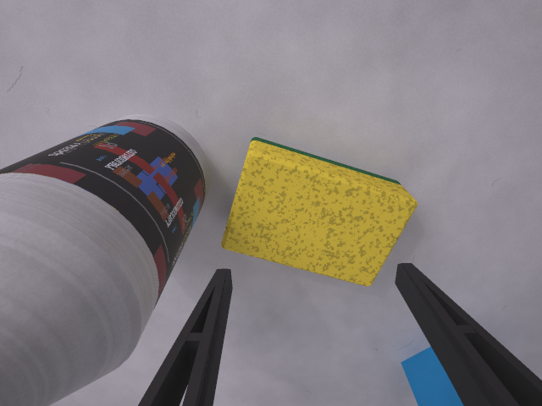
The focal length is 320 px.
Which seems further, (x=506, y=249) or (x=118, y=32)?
(x=506, y=249)

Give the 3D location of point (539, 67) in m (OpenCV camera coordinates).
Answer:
(0.132, -0.067, 0.155)

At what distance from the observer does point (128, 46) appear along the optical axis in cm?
15.4

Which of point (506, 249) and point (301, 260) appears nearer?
point (301, 260)

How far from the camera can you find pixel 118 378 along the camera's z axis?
0.260 metres

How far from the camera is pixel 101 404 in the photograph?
10.86 inches

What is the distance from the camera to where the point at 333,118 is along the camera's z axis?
167 mm

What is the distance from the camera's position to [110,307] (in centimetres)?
8.0

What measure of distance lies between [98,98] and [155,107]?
0.029 m

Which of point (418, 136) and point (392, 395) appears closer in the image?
point (418, 136)

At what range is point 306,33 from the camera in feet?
0.493

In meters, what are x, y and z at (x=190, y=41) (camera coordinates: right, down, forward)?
(-0.039, -0.078, 0.152)

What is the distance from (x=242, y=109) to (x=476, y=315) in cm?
21.6

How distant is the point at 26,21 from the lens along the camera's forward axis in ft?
0.491

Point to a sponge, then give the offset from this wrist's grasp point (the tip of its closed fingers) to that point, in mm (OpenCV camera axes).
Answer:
(315,213), offset (11, -15, 73)

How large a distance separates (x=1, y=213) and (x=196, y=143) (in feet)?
0.352

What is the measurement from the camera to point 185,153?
0.152m

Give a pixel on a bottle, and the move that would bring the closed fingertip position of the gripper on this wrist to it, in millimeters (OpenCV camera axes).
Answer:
(91, 250), offset (-56, -8, -9)
